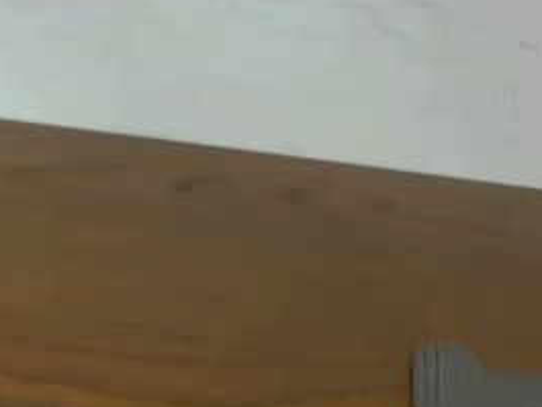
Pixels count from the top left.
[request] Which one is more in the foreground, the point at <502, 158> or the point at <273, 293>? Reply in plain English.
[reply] The nearer to the camera, of the point at <502, 158> and the point at <273, 293>, is the point at <273, 293>.
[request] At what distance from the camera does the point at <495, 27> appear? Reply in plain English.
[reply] Measured from the camera, the point at <495, 27> is 58.8 cm away.
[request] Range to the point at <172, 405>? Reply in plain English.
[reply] From the lens, the point at <172, 405> is about 32.4 cm away.
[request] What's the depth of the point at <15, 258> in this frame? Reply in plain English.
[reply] The point at <15, 258> lies at roughly 40.5 cm from the camera.
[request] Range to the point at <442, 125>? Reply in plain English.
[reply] The estimated depth of the point at <442, 125> from the camera is 62.3 cm.
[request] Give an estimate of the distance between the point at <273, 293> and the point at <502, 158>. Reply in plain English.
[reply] A string stretched from the point at <273, 293> to the point at <502, 158> would measure 31.8 cm.
